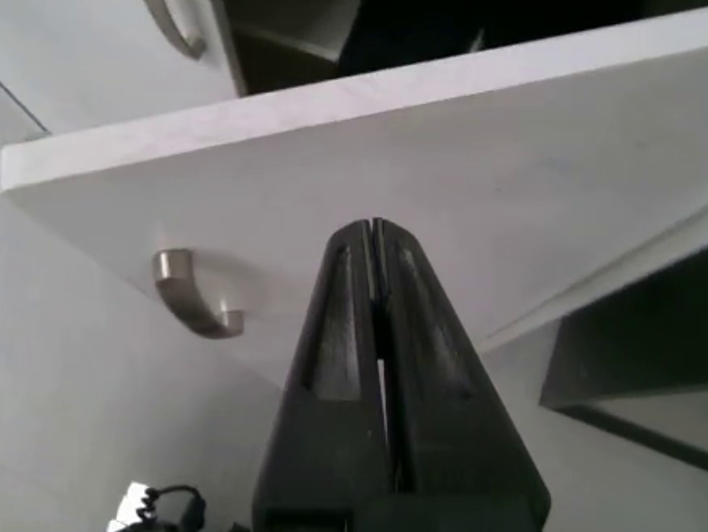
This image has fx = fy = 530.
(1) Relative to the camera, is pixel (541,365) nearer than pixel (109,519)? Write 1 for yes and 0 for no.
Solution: 0
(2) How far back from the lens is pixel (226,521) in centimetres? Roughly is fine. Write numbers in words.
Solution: Eighty-one centimetres
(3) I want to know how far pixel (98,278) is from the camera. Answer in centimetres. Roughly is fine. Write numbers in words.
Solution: Ninety-one centimetres
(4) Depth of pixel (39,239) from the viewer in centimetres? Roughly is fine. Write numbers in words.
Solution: Ninety-four centimetres
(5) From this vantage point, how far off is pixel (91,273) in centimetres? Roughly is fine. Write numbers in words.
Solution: Ninety-one centimetres
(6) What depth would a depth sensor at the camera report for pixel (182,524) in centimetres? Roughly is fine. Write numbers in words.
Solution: Eighty-two centimetres
